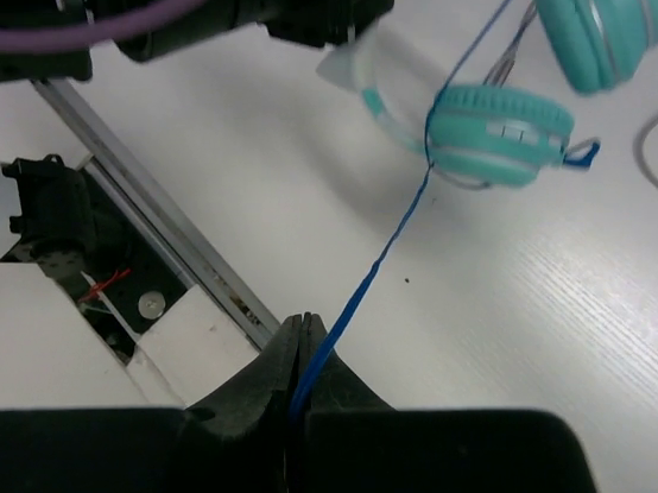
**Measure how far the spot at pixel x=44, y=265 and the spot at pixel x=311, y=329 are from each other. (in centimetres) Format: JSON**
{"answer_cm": 35.6}

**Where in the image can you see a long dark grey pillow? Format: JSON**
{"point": null}

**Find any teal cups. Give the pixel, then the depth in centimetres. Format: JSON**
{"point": [497, 136], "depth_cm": 28.3}

